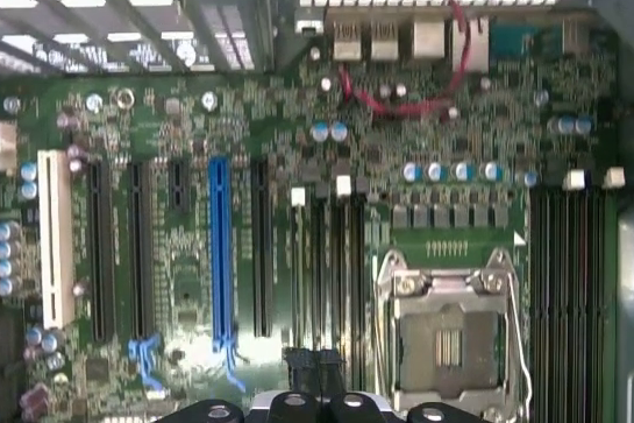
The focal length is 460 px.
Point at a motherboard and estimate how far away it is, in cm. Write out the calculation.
Pixel: (202, 225)
Endpoints: (0, 259), (608, 217)
Size in the image = √((608 - 0)² + (259 - 217)²) = 609 px
Actual size ≈ 31.3 cm
Depth = focal length · actual size / size in the image = 460 · 31.3 / 609 = 23.6 cm
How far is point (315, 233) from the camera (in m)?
0.24
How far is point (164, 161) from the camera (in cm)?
23.6
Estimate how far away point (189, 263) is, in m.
0.24
